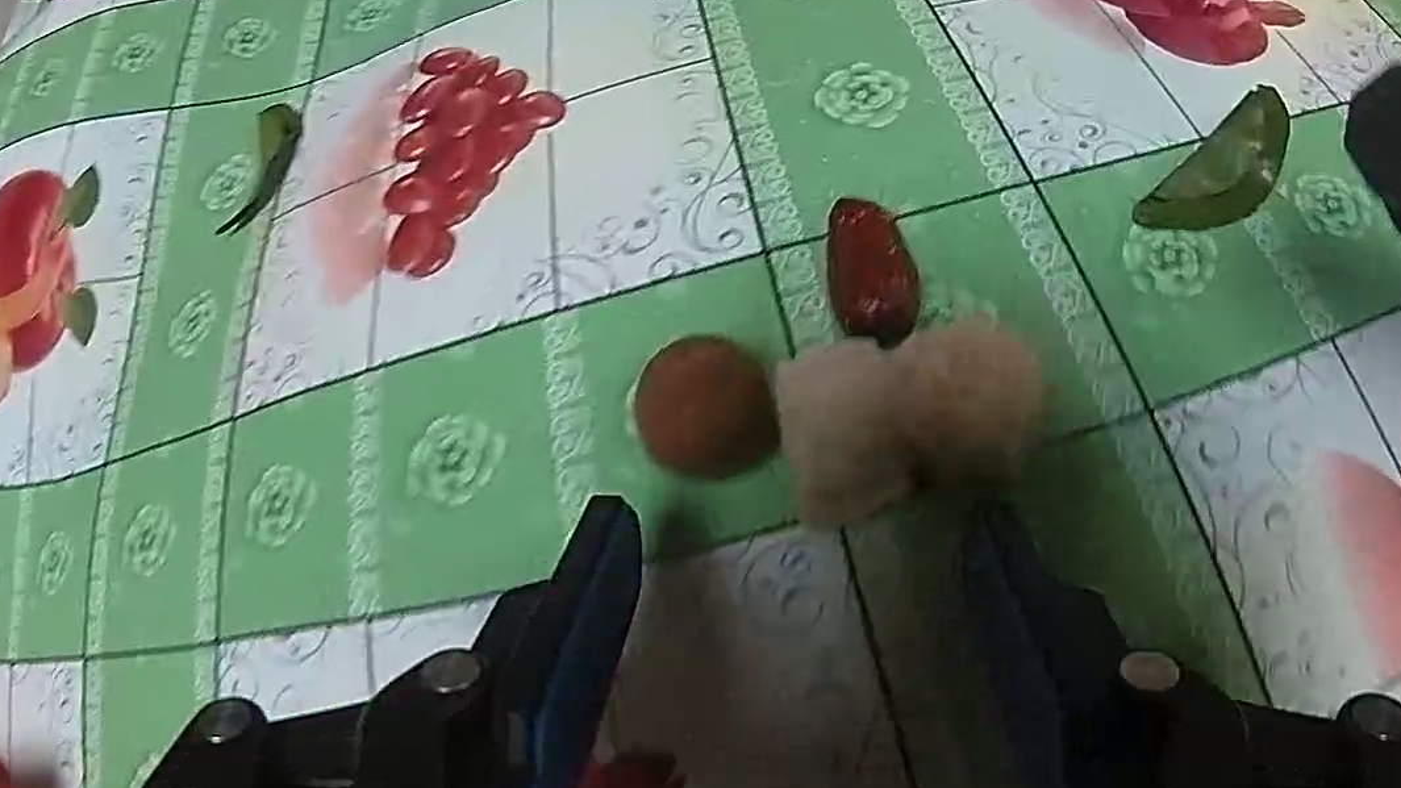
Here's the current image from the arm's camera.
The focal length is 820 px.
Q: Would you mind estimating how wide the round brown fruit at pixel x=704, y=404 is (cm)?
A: Approximately 2.3 centimetres
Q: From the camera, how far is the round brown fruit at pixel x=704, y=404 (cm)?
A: Approximately 13.0 centimetres
